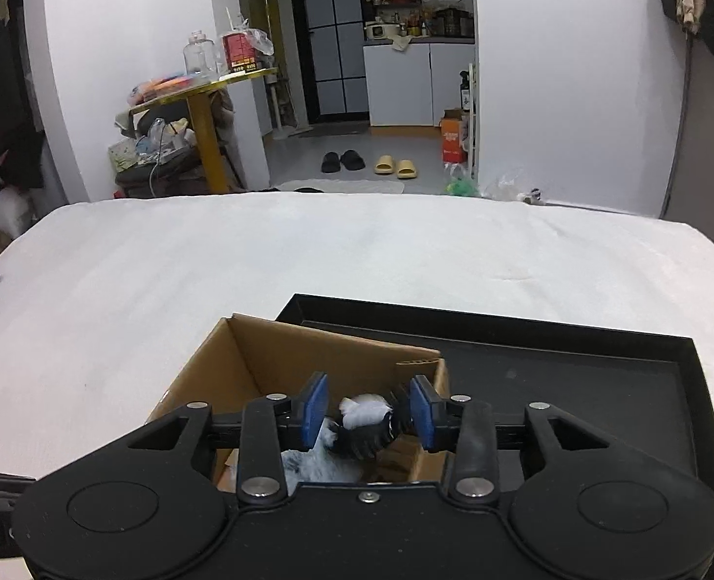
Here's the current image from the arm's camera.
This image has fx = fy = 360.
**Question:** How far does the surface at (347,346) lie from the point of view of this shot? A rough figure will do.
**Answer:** 22 cm.

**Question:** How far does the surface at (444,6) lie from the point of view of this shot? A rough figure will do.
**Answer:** 208 cm.

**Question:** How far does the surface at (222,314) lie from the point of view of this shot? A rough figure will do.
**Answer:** 41 cm.

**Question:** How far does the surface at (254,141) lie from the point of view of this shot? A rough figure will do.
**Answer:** 173 cm.

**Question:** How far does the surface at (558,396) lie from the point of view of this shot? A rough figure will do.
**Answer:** 26 cm.

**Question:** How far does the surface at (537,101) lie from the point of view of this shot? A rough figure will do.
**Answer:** 113 cm.

